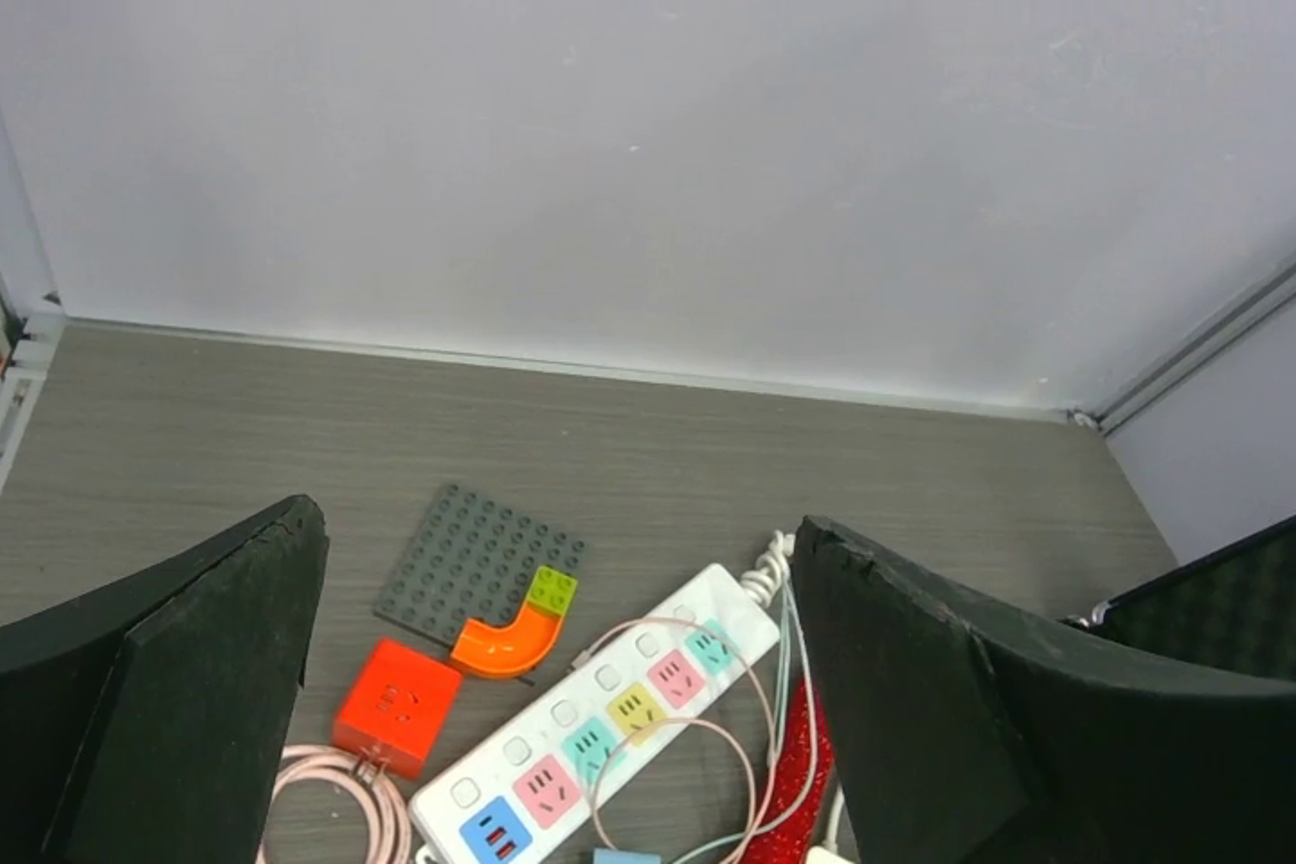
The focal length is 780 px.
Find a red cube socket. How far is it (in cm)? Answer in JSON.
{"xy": [393, 715], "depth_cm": 47.1}
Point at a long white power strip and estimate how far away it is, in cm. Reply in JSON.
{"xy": [499, 809], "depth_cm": 48.2}
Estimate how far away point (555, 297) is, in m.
0.710
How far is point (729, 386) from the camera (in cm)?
81.3
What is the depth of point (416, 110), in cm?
55.1
